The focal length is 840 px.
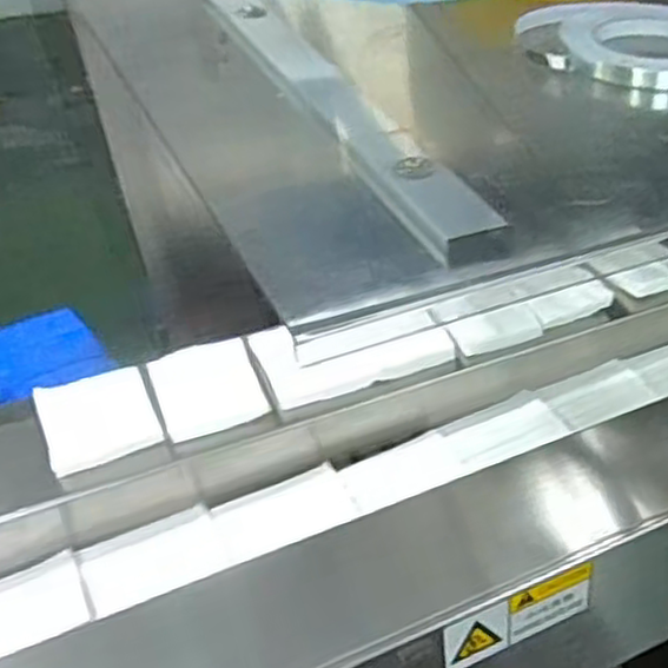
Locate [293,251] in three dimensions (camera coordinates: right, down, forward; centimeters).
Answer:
(-3.0, -6.7, 74.1)

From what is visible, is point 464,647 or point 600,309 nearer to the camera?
point 464,647

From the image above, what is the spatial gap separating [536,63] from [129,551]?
1.361 feet

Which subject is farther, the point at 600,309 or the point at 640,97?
the point at 600,309

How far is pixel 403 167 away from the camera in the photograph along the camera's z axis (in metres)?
0.397

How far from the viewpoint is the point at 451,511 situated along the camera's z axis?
737 mm

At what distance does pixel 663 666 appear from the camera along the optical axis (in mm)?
1208

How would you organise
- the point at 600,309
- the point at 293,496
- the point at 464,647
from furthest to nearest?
the point at 600,309, the point at 293,496, the point at 464,647

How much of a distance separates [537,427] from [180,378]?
0.274 m

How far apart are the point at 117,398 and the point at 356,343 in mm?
177

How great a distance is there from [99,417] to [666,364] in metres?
0.452

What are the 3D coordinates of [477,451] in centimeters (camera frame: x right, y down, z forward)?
(11.3, 9.3, 64.5)

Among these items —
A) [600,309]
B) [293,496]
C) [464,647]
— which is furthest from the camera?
[600,309]

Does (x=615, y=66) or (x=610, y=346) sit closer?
(x=615, y=66)

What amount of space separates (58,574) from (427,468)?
263 mm

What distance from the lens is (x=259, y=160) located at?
0.720 metres

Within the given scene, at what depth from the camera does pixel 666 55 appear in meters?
0.500

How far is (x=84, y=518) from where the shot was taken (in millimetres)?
620

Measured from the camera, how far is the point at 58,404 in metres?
0.640

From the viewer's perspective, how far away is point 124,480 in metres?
0.621

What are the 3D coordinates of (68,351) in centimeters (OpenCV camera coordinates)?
(-30.2, 2.6, 106.1)

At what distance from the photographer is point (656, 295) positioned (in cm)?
70.4
